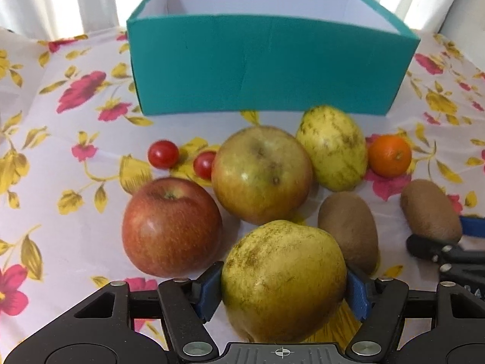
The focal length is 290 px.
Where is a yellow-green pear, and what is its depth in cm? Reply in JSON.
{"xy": [283, 281], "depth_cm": 10.5}
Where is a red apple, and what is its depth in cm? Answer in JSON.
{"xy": [172, 227], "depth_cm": 14.6}
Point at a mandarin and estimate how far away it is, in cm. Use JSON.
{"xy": [390, 155], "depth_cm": 23.6}
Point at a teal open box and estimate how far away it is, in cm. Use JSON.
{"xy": [269, 66], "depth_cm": 24.4}
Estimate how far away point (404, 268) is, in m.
0.21
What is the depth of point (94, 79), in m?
0.29
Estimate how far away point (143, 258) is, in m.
0.14
